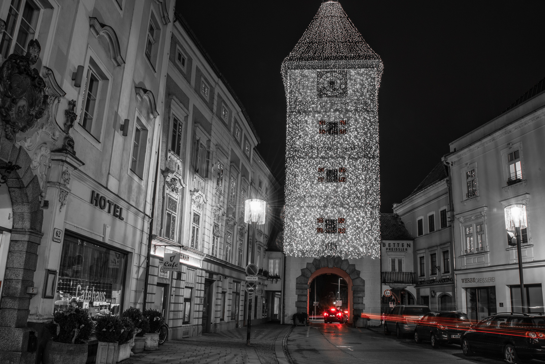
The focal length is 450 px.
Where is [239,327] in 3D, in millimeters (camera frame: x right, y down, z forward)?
(-2416, 10719, 33344)

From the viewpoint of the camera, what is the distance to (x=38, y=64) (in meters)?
9.75

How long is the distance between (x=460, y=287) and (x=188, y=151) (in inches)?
816

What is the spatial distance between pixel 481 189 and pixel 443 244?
8486 mm

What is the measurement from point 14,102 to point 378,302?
34.9 metres

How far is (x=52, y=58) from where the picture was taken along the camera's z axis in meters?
10.3

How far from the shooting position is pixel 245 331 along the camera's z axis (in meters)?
29.2

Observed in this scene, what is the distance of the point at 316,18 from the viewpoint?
32.9m

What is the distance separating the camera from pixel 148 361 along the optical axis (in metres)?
12.6

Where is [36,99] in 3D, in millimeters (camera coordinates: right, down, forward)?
(-4914, -1708, 9438)

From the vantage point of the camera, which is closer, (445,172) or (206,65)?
(206,65)

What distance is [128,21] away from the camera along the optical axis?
15.2 m

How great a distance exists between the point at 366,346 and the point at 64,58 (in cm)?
1776

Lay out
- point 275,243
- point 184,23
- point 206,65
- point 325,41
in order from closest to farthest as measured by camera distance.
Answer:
point 184,23 → point 206,65 → point 325,41 → point 275,243

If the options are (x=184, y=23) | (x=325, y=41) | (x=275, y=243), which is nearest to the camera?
(x=184, y=23)

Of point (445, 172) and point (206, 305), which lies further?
point (445, 172)

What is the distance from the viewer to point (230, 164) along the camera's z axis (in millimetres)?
31062

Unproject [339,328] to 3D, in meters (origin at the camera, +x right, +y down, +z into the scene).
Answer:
(5.52, 12.06, 37.25)

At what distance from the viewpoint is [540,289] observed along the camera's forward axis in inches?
938

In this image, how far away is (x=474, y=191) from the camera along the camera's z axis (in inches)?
1189

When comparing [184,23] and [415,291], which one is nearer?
[184,23]

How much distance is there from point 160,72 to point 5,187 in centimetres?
1044

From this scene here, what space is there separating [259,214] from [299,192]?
56.1ft
